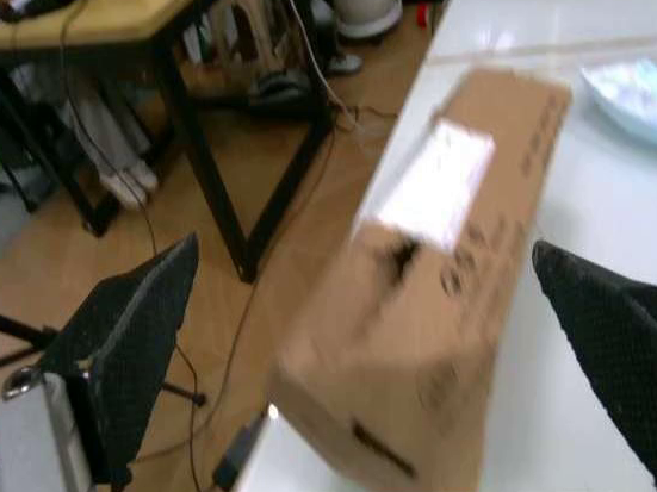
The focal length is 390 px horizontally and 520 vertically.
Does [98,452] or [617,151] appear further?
[617,151]

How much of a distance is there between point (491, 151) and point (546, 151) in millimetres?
30

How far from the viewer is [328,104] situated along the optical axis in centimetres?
194.7

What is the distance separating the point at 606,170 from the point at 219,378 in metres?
1.15

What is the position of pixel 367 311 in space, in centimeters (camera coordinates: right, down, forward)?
(1.7, 2.1, 16.5)

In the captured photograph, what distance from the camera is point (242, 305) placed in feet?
4.52

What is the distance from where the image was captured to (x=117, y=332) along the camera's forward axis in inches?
3.13

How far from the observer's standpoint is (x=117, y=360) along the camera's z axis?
7.8 cm

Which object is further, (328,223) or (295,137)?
(295,137)

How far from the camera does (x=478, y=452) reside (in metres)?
0.17

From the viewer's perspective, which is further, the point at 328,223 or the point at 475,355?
the point at 328,223

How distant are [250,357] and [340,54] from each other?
1504 mm

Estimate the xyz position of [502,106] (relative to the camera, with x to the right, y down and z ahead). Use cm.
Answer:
(10.4, -6.3, 23.1)

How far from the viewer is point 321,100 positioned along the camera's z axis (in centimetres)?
172.9

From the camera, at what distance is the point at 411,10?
92.66 inches

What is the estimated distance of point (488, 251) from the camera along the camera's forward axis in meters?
0.17

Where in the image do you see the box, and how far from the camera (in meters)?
(446,256), 0.173 meters

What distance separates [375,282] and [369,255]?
11 millimetres
